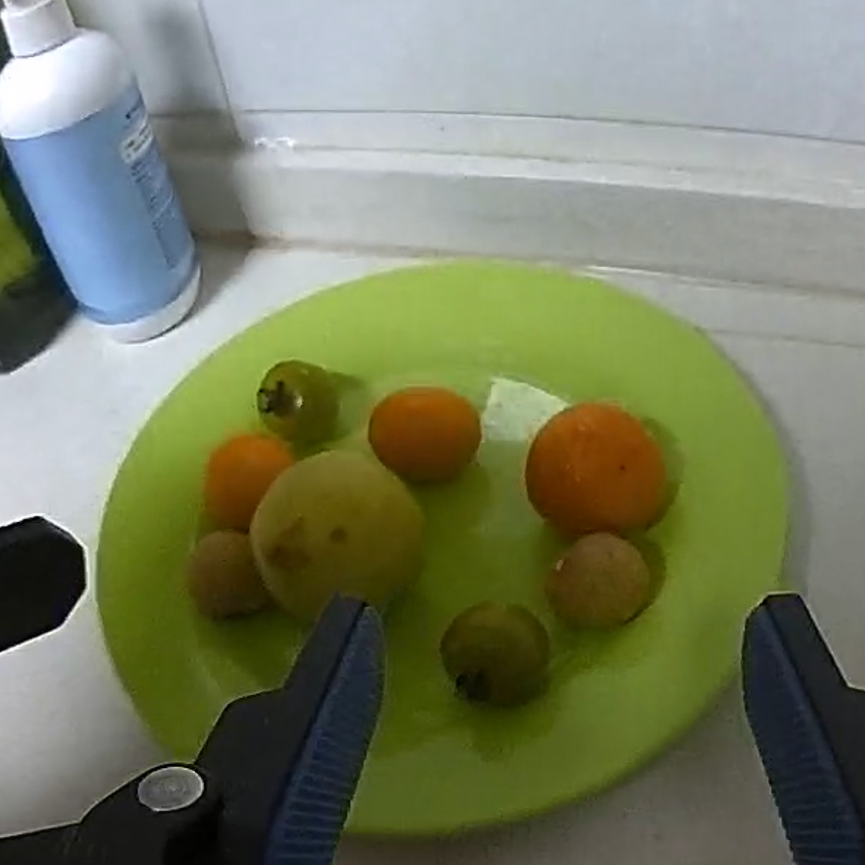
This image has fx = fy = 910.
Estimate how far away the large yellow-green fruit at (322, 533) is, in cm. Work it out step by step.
Real span ≈ 4.8 cm
Endpoints: (251, 549), (422, 513)
Apparent span = √((422 - 251)² + (549 - 513)²) = 175 px
Depth = focal length × real span / apparent span = 910 × 4.8 / 175 = 25.0 cm
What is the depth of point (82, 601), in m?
0.27
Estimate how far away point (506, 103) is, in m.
0.35
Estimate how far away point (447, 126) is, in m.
0.36
